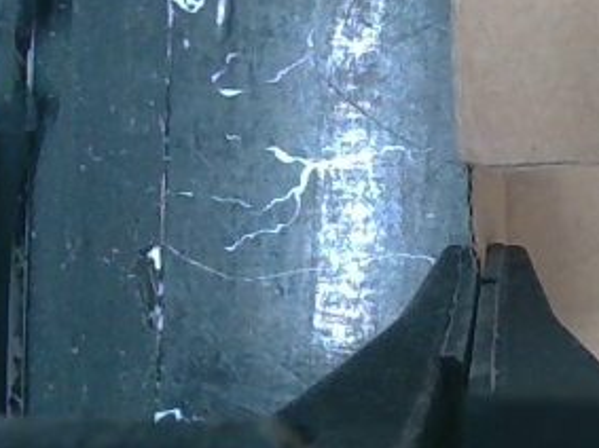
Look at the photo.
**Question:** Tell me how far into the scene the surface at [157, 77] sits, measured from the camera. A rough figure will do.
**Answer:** Roughly 21 centimetres from the viewpoint.

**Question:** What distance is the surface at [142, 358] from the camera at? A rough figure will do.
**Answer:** Maybe 22 centimetres.

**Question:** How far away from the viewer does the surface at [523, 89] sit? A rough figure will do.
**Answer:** Maybe 11 centimetres.

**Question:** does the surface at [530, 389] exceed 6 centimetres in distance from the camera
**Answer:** yes

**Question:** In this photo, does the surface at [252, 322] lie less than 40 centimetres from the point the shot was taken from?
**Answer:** yes

